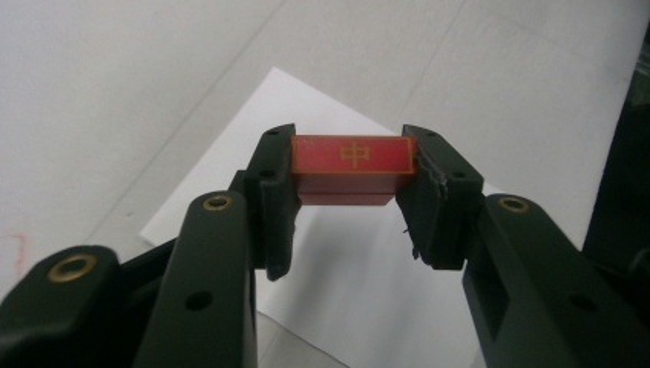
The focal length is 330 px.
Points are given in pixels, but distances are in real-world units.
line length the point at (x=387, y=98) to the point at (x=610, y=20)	16.4 cm
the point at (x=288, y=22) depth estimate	18.9 cm
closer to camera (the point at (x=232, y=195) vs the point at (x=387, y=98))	the point at (x=232, y=195)
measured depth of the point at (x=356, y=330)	13.9 cm
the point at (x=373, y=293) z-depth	14.5 cm
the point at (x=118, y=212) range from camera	15.0 cm
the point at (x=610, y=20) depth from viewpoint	21.1 cm
